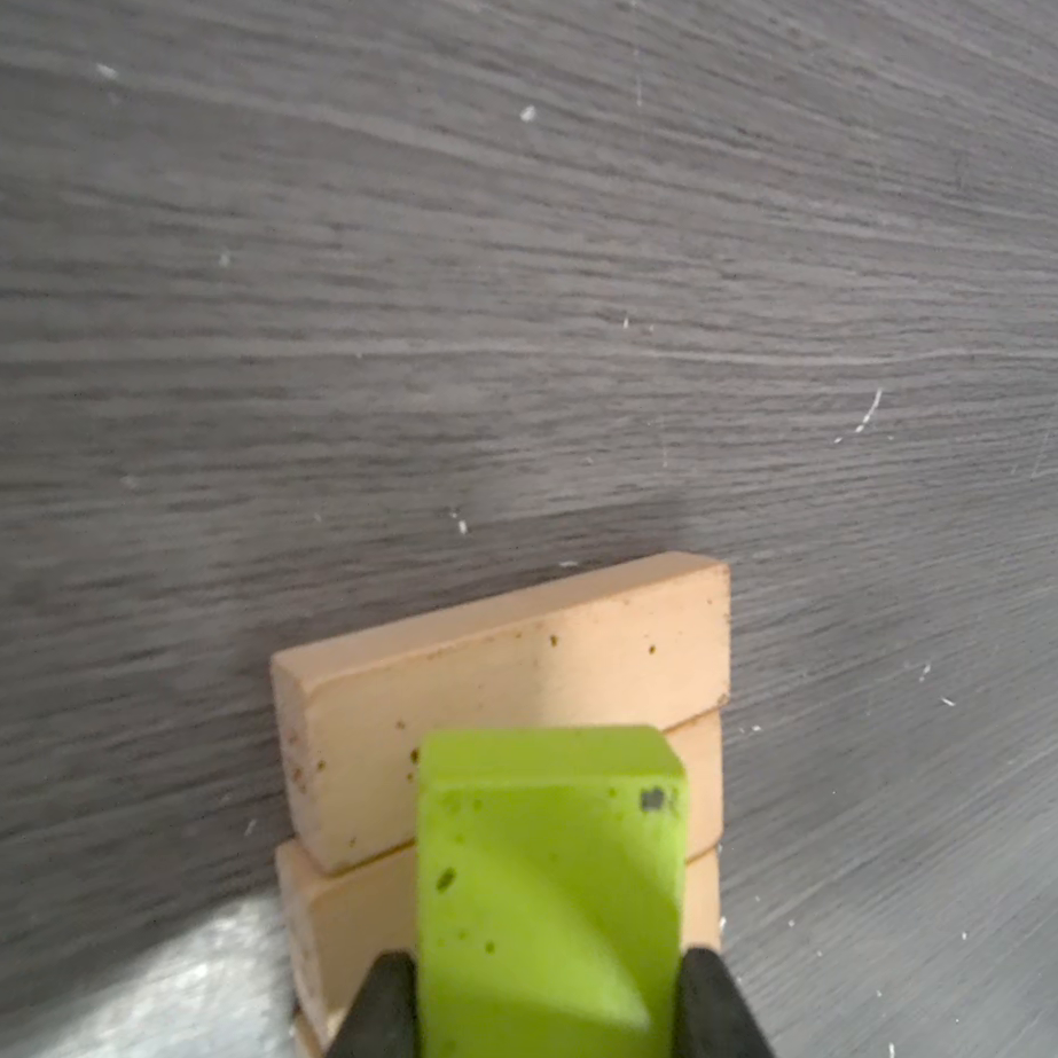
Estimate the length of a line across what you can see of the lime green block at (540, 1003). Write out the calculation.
Actual size ~ 2.7 cm
Edge pixels: (418, 1003), (673, 1003)
Size in the image = 673 - 418 = 255 px
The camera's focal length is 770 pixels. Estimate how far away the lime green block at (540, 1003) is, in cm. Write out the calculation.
Depth = focal length * actual size / size in the image = 770 * 2.7 / 255 = 8.2 cm
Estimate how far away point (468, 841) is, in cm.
7.8
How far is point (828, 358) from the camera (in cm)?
16.3
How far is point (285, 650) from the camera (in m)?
0.102
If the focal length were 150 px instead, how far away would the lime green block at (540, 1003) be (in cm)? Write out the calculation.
Depth = focal length * actual size / size in the image = 150 * 2.7 / 255 = 1.6 cm
